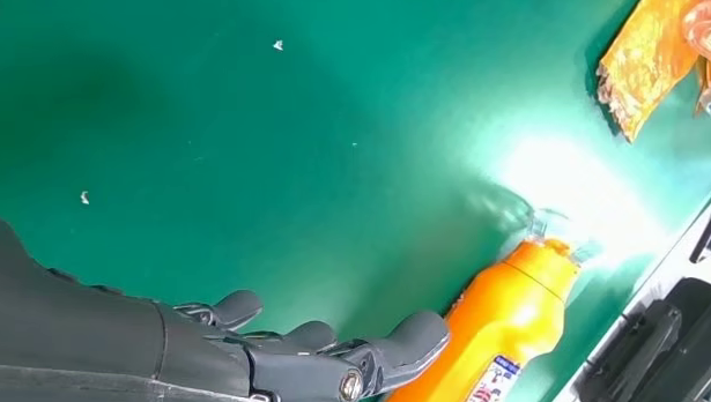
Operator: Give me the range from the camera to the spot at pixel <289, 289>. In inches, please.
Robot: Roughly 11.4 in from the viewpoint.
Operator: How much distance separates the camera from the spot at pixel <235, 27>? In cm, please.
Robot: Its depth is about 20.5 cm.
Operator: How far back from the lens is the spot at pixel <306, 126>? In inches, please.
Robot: Estimated at 9.8 in.
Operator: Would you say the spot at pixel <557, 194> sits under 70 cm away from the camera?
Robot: Yes
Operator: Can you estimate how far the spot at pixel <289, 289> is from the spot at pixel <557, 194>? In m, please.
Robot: Close to 0.265 m.
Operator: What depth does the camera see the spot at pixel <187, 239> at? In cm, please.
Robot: I'd say 23.4 cm.
